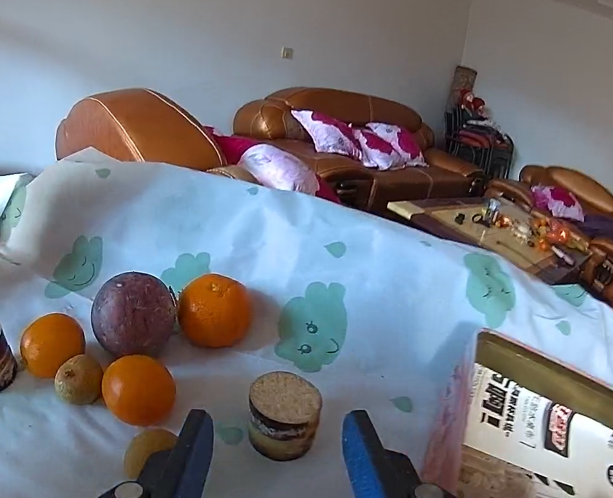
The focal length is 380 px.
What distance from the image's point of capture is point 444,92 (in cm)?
403.9

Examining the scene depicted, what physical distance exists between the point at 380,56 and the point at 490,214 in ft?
7.254

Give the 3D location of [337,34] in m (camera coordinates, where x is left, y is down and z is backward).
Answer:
(-0.293, -1.827, -2.820)

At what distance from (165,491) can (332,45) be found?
3.304m

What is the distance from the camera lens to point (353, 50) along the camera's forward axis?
2.988 metres

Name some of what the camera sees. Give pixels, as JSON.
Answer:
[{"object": "small yellowish fruit", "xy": [146, 448]}]

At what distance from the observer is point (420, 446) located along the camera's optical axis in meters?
0.177

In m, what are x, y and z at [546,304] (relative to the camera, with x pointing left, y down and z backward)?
(-0.180, 0.032, -0.239)

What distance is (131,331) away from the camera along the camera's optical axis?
0.583 ft

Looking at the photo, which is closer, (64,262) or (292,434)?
(292,434)

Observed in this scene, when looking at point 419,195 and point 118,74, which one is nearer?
point 118,74

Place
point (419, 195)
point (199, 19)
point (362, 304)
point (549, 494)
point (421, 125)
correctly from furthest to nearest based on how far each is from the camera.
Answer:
point (421, 125)
point (419, 195)
point (199, 19)
point (362, 304)
point (549, 494)

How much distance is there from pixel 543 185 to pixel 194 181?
383.2cm

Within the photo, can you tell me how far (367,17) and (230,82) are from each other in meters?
1.499

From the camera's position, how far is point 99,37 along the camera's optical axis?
1719mm

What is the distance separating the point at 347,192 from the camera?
7.071ft

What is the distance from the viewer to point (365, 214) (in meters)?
0.279

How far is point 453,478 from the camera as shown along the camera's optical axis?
111mm
